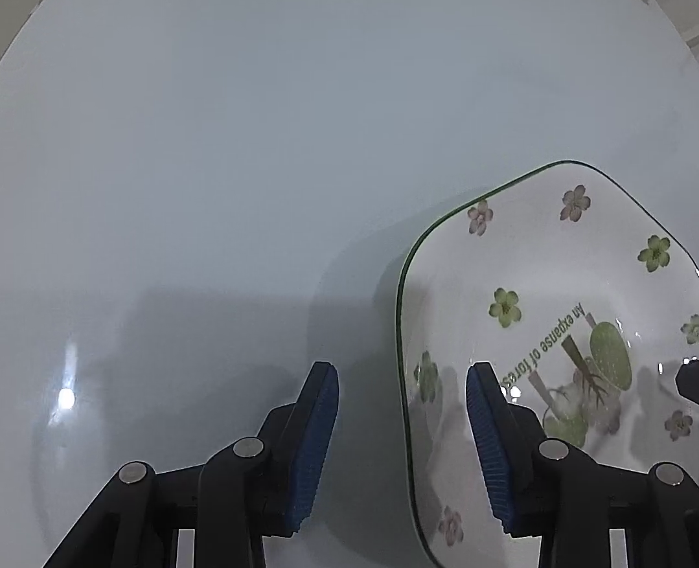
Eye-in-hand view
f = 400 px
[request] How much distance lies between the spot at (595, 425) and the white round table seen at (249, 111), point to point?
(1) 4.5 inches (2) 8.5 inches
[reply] (2) 8.5 inches
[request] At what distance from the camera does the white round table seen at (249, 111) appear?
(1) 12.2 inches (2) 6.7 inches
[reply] (2) 6.7 inches
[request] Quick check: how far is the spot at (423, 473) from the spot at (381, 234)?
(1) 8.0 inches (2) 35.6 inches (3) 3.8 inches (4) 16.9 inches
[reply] (3) 3.8 inches
